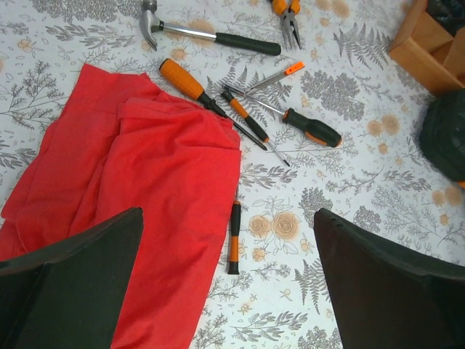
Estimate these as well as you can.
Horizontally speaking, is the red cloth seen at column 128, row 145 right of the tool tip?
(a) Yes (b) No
(b)

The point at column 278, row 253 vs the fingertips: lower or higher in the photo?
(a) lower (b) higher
(a)

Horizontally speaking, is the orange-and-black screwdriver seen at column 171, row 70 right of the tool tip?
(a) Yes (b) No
(b)

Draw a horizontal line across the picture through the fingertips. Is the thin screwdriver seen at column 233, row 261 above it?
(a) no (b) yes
(a)

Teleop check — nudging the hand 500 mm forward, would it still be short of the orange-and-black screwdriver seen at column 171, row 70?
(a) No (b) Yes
(a)

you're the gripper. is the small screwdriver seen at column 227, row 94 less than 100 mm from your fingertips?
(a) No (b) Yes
(a)

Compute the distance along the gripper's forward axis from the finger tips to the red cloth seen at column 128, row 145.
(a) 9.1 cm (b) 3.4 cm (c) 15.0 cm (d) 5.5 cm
(c)

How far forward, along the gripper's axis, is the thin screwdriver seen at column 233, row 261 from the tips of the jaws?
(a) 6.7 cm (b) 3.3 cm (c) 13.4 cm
(a)

